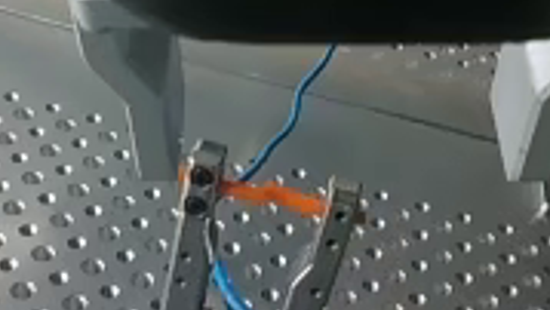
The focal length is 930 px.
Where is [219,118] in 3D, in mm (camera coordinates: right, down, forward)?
(-27, -18, 458)

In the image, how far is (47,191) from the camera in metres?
0.394

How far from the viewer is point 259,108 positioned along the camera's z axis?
1.545 feet

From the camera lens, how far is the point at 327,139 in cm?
46.3

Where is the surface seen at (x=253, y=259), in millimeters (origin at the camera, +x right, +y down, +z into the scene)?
(-9, 43, 387)

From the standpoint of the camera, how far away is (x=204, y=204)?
17.5 centimetres

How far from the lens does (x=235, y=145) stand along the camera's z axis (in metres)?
0.444

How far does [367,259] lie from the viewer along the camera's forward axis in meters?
0.400

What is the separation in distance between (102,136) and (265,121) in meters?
0.082

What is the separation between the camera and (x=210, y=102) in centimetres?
46.5

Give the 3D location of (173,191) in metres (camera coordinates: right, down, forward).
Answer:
(-0.044, 0.016, 0.409)

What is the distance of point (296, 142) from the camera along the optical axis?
1.490ft

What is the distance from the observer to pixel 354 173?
17.52 inches

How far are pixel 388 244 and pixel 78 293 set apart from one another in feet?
0.447
